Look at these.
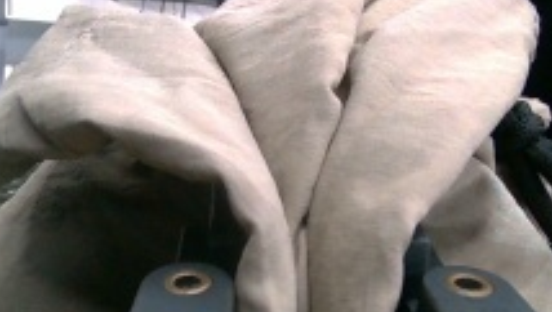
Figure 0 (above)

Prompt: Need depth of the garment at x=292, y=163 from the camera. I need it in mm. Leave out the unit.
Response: 88

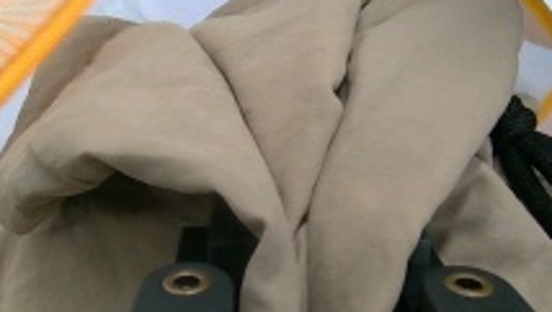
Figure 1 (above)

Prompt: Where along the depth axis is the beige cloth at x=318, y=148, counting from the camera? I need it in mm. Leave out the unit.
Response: 89

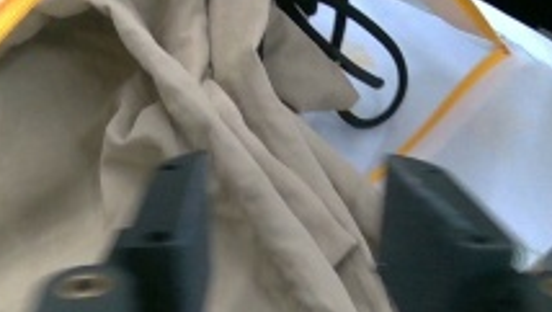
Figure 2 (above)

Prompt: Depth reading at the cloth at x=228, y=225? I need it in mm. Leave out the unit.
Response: 159

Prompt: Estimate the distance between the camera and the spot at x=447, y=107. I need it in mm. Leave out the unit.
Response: 302

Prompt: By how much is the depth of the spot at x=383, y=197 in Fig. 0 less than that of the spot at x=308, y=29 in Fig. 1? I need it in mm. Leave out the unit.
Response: 22

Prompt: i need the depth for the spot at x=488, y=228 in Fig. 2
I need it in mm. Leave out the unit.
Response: 84

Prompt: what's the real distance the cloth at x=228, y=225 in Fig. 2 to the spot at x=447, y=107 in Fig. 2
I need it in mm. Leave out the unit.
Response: 183

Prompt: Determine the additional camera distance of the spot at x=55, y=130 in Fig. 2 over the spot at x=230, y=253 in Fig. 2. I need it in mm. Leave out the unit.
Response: 45

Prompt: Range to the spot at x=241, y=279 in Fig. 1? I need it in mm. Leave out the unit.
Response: 78

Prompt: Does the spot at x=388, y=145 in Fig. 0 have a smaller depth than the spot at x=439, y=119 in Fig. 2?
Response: Yep

